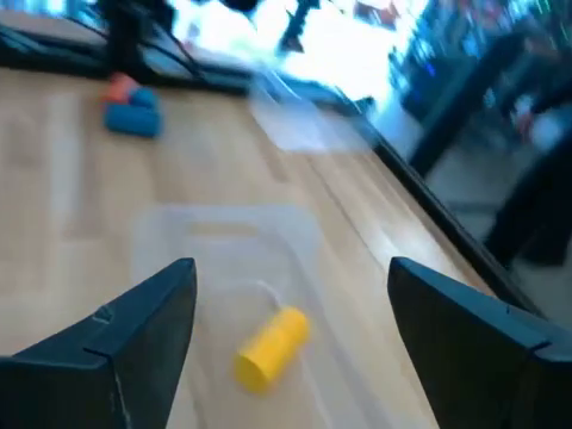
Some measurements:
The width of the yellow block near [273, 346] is 3.1 centimeters.
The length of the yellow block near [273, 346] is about 6.8 centimeters.
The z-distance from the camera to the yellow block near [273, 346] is 27.0 centimeters.
